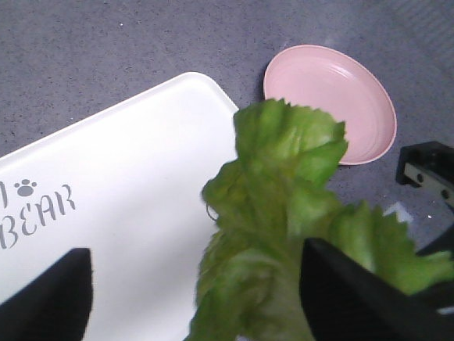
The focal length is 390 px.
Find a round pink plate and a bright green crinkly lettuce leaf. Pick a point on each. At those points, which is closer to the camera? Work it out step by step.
Round pink plate: pixel (314, 76), depth ≈ 57.0 cm
Bright green crinkly lettuce leaf: pixel (269, 197), depth ≈ 13.7 cm
Compare the depths: 13.7 < 57.0
Closer to the camera: bright green crinkly lettuce leaf
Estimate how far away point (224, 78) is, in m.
0.539
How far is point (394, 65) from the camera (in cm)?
64.0
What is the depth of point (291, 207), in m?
0.131
